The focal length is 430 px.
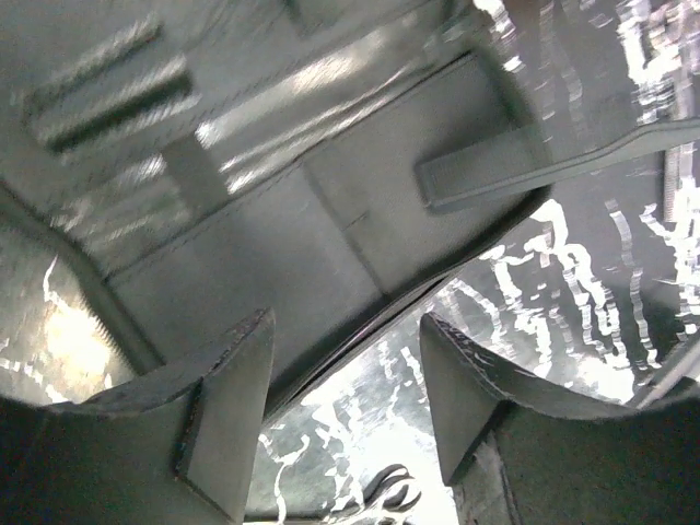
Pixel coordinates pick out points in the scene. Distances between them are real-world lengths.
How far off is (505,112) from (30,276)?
236 millimetres

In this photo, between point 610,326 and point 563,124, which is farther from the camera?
point 610,326

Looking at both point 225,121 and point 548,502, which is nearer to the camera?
point 548,502

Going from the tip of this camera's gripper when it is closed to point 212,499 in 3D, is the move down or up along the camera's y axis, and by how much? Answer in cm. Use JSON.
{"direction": "down", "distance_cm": 2.8}

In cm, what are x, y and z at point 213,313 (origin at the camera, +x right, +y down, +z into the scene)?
(-6.1, 2.1, 18.8)

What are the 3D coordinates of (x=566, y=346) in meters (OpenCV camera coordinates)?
(0.144, 0.054, 0.285)

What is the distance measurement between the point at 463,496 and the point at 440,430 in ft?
0.078

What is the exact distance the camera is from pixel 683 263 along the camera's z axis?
1.075 feet

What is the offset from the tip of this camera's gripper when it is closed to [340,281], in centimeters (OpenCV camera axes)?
(-0.3, -1.2, 5.5)

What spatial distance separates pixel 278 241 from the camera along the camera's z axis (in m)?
0.191

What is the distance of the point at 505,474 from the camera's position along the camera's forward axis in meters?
0.071

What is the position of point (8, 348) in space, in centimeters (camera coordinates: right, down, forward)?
(-13.1, 3.1, 16.0)

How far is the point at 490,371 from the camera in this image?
0.300 ft

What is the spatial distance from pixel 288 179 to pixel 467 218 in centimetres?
10.0

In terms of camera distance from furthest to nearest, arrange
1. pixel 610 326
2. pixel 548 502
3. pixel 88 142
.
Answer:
pixel 610 326
pixel 88 142
pixel 548 502

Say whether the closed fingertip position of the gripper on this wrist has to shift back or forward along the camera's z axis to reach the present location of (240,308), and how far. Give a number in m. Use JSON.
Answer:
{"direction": "forward", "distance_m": 0.041}

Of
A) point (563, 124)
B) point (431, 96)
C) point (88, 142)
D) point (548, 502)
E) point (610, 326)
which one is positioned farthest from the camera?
point (610, 326)

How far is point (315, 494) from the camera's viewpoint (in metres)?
0.222

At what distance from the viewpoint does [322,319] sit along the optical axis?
0.204 m

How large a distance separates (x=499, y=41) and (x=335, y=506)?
10.59 inches

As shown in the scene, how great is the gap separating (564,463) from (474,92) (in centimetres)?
20.7

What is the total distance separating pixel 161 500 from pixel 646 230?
346 millimetres

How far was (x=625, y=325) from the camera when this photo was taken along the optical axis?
30.8cm

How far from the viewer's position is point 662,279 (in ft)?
1.048

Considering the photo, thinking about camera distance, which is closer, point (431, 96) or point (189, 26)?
point (189, 26)

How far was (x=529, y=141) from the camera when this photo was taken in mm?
215

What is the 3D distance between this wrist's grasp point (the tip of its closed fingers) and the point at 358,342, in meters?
0.071
